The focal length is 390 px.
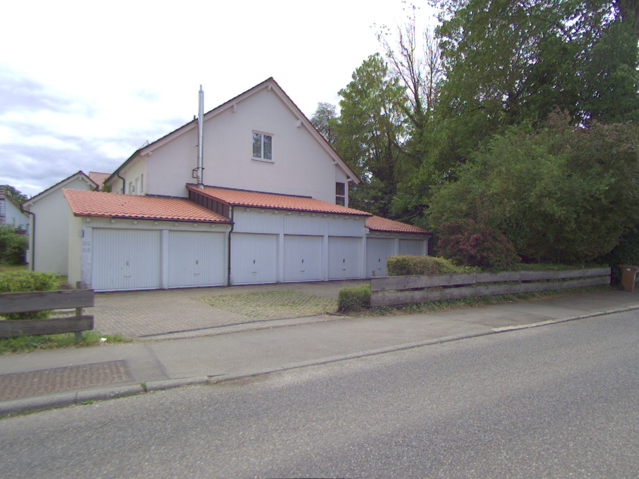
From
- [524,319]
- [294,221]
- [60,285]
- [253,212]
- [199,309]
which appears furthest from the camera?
[294,221]

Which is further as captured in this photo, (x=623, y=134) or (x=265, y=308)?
(x=623, y=134)

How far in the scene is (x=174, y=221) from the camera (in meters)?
14.6

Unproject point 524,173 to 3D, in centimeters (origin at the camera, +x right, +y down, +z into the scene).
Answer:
(588, -183, 1140)

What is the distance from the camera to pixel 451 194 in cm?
1276

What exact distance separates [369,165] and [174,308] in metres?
25.8

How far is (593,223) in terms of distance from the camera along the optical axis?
46.3 ft

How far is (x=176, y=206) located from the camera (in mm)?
15897

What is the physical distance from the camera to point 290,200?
1847cm

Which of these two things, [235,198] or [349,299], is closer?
[349,299]

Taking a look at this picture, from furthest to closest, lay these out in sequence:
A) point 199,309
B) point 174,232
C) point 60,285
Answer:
point 174,232 → point 199,309 → point 60,285

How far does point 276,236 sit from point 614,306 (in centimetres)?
1203

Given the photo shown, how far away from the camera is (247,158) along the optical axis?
22.0 metres

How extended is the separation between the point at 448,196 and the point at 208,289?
8.41 meters

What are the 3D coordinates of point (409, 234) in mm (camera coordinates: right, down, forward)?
(5145, -281, 22618)

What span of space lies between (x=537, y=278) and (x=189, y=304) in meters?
10.7

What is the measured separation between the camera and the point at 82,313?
865 cm

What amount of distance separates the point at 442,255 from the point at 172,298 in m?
7.52

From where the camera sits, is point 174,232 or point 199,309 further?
point 174,232

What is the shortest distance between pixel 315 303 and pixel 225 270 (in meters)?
6.76

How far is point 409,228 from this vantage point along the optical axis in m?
22.0

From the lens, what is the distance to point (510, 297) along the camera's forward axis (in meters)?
11.2

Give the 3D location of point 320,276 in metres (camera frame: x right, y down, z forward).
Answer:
(0.04, 1.69, 18.83)
